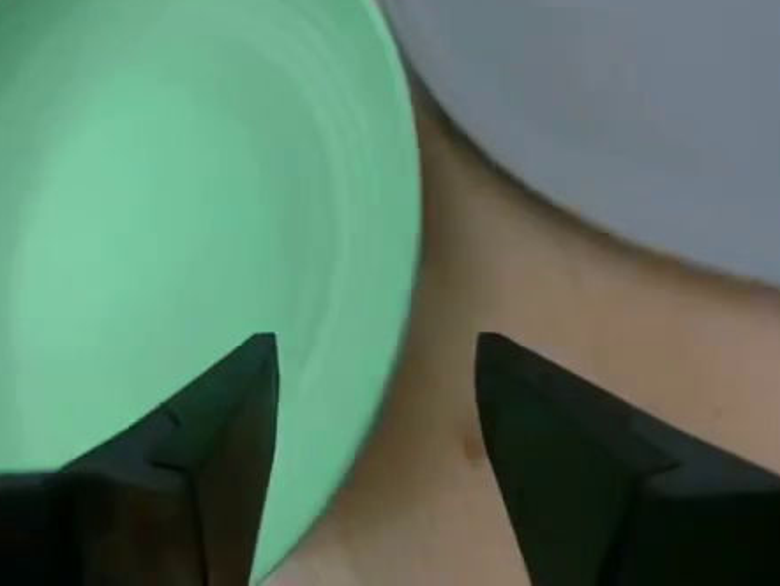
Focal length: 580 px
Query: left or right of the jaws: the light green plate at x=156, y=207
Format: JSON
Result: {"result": "left"}
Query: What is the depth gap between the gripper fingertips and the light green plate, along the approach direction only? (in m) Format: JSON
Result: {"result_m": 0.121}
